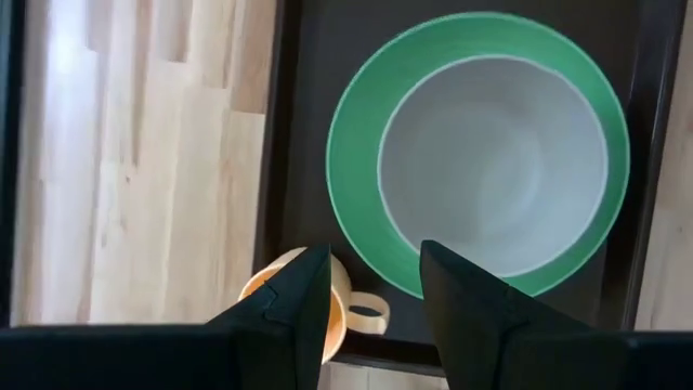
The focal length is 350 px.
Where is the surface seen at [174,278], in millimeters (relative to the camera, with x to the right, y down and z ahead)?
(-187, 87, 374)

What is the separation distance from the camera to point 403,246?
334 mm

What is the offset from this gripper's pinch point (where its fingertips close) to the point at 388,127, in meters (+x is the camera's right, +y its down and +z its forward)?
(0.020, -0.073, 0.160)

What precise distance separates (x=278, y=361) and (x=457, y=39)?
32.1 cm

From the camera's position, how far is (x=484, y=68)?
0.882 feet

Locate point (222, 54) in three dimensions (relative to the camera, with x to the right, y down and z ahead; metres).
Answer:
(-0.130, -0.147, 0.357)

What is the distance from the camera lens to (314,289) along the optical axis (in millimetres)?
75

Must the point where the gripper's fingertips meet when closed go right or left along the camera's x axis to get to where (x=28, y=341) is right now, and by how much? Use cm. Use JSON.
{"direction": "left", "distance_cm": 4.1}

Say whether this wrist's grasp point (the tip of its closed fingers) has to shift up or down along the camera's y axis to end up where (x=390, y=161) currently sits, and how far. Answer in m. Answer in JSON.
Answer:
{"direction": "up", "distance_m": 0.048}

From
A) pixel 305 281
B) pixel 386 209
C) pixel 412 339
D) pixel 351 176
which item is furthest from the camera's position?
pixel 412 339

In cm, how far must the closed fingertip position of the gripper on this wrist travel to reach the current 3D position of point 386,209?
16.3

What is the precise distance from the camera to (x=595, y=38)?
1.055 ft

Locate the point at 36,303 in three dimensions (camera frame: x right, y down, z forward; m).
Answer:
(-0.352, 0.119, 0.391)

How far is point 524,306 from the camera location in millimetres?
66

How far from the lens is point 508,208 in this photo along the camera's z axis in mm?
324

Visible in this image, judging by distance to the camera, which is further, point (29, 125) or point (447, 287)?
point (29, 125)

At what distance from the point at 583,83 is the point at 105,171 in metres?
0.475

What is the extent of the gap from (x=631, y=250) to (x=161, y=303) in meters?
0.464

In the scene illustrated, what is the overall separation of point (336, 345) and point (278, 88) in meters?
0.235

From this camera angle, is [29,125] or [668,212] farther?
[29,125]

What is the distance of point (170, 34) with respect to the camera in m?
0.361

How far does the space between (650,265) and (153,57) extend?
536mm

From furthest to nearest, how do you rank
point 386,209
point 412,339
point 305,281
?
point 412,339, point 386,209, point 305,281

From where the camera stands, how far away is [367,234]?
323mm

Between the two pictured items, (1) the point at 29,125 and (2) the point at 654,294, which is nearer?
(2) the point at 654,294

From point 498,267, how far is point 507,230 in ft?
0.189

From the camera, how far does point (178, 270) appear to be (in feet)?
1.226
